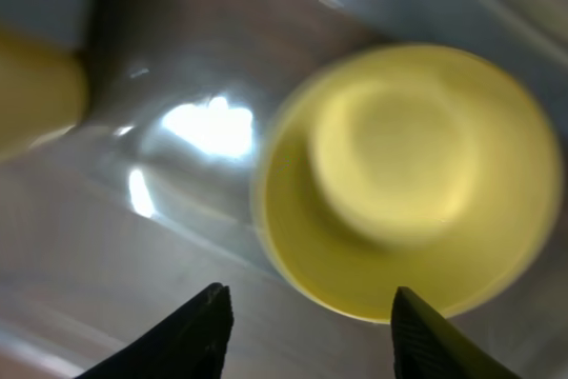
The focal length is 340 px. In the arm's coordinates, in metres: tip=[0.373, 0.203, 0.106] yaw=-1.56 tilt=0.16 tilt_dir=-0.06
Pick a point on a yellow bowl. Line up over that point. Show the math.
Yellow bowl: at (337, 254)
Where the gripper would land: (306, 212)
Offset right in the image ~ 0.016 m
Offset up in the image ~ -0.022 m
Image right, in the arm's axes = (cos(yaw), sin(yaw)) = (cos(-1.56), sin(-1.56)) = (0.011, -1.000)
Image up, in the arm's axes = (-sin(yaw), cos(yaw)) = (1.000, 0.011)
Move = offset right * image right + offset up * image up = 0.016 * (0.011, -1.000) + (-0.022) * (1.000, 0.011) = (-0.022, -0.016) m
Goal = tip + move = (0.373, 0.203) + (-0.022, -0.016) = (0.351, 0.187) m
Distance to move = sqrt((-0.022)**2 + (-0.016)**2) = 0.027 m
Lined up before moving (within 0.02 m)? 0.027 >= 0.02, so no
